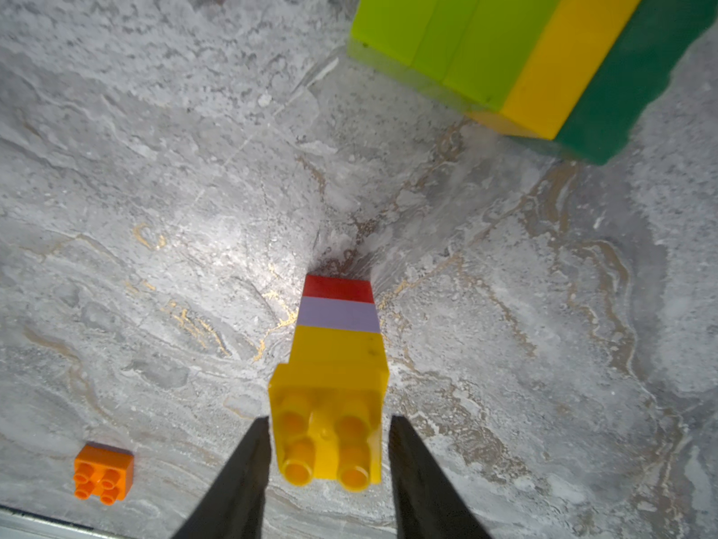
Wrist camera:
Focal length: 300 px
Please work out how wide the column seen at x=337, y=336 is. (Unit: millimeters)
roughly 32 millimeters
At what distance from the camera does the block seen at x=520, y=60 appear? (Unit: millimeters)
roughly 84 millimeters
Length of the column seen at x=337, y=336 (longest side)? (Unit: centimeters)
roughly 7.5 centimeters
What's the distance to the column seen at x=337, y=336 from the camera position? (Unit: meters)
roughly 0.104 meters
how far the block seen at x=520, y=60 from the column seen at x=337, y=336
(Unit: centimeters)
roughly 9.4 centimeters
